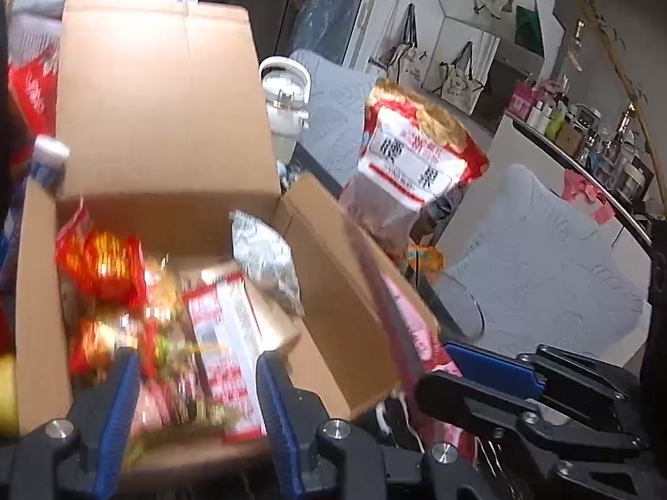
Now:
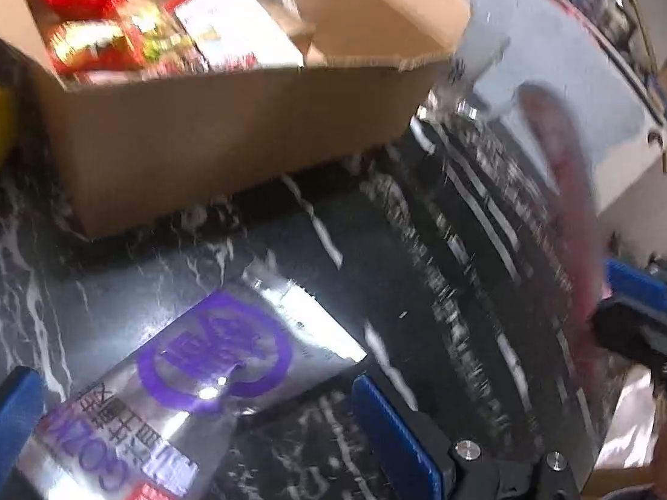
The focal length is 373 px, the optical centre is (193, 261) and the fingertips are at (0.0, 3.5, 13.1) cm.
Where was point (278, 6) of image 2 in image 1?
[277, 305]
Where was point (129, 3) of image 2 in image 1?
[153, 290]
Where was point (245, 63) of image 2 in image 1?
[233, 376]
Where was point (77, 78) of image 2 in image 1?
[99, 376]
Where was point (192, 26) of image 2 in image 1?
[198, 327]
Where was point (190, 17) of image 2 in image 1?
[199, 318]
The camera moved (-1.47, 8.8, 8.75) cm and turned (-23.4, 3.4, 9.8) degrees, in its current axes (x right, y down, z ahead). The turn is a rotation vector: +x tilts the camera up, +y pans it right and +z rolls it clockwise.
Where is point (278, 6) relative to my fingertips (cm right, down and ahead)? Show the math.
Match in image 1: (277, 305)
Lens distortion: too large to triangulate
Estimated depth ≈ 22.9 cm
Right of the camera ≈ 6.4 cm
Down from the camera ≈ -19.3 cm
From the fingertips = (right, down, depth) - fingertips = (6.4, -19.3, 22.9) - (0.0, 3.5, 13.1) = (6.4, -22.8, 9.8) cm
Is that point where the fingertips would close? no
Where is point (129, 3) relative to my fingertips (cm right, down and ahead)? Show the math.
Match in image 1: (153, 290)
Lens distortion: too large to triangulate
Estimated depth ≈ 22.7 cm
Right of the camera ≈ -4.8 cm
Down from the camera ≈ -19.3 cm
From the fingertips = (right, down, depth) - fingertips = (-4.8, -19.3, 22.7) - (0.0, 3.5, 13.1) = (-4.8, -22.8, 9.6) cm
Is that point where the fingertips would close? no
